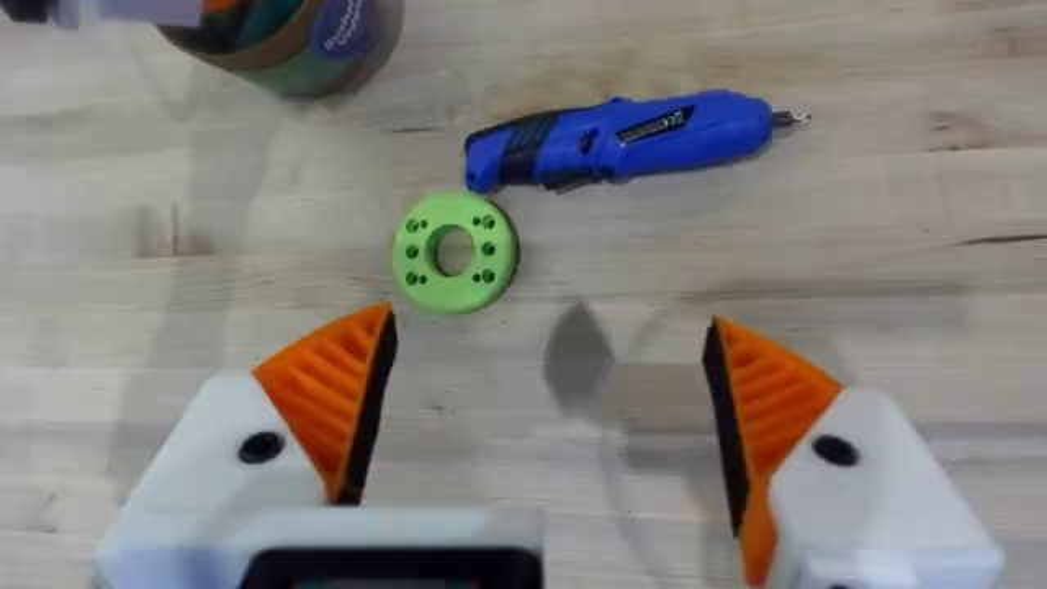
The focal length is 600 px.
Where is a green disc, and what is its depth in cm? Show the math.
Position in the image: (460, 293)
Edges: (393, 253), (516, 253)
Size in pixels = 516 - 393 = 123 px
Physical size ≈ 9.1 cm
Distance = focal length * physical size / size in pixels = 600 * 9.1 / 123 = 44.4 cm
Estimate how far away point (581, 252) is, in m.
0.426
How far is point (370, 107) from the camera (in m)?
0.471
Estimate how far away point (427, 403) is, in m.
0.441
